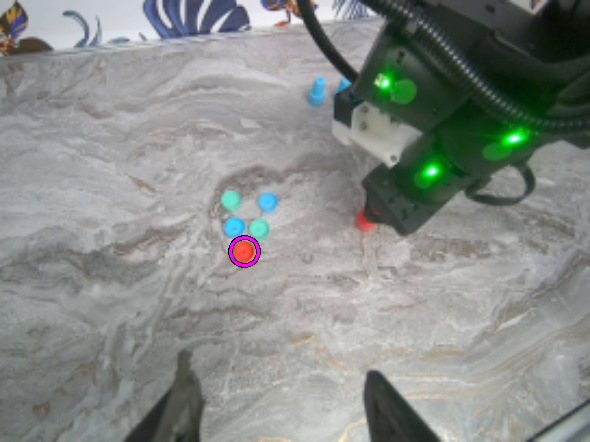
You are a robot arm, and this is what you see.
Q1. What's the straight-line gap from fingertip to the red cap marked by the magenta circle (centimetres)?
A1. 25.4 cm

